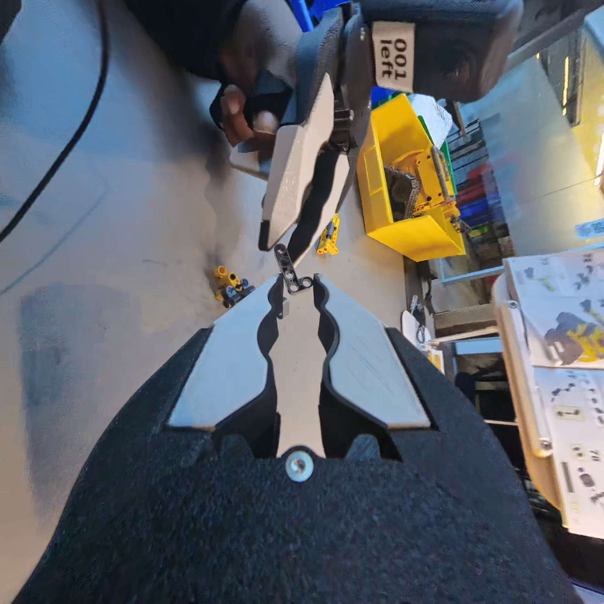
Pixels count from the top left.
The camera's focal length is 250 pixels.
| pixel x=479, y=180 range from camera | 438 cm |
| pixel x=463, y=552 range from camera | 4 cm |
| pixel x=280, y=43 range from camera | 16 cm |
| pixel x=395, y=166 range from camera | 47 cm |
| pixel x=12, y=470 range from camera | 11 cm |
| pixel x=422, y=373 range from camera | 8 cm |
